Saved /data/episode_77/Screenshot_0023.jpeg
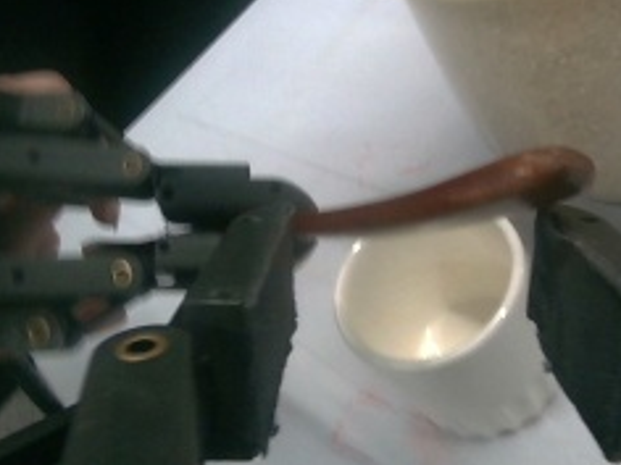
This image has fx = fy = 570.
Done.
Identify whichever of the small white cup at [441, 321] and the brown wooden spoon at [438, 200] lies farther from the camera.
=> small white cup
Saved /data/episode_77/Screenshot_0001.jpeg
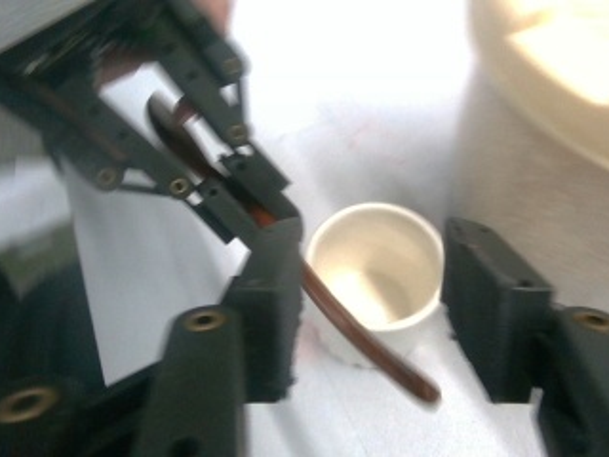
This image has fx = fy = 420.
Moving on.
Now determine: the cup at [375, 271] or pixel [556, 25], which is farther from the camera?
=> cup at [375, 271]
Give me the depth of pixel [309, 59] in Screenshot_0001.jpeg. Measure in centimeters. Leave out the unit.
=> 36.9
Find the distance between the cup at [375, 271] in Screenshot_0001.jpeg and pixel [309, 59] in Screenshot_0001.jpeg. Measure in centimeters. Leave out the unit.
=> 22.2
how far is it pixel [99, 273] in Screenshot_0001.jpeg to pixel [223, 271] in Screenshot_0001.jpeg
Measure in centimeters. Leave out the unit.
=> 7.7
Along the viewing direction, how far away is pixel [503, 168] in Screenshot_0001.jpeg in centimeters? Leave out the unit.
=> 18.2
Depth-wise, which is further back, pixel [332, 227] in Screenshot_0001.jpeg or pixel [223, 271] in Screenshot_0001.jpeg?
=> pixel [223, 271] in Screenshot_0001.jpeg
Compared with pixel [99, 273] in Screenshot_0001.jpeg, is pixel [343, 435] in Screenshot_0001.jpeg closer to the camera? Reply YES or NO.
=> YES.
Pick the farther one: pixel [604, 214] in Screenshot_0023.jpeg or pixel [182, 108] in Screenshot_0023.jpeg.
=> pixel [182, 108] in Screenshot_0023.jpeg
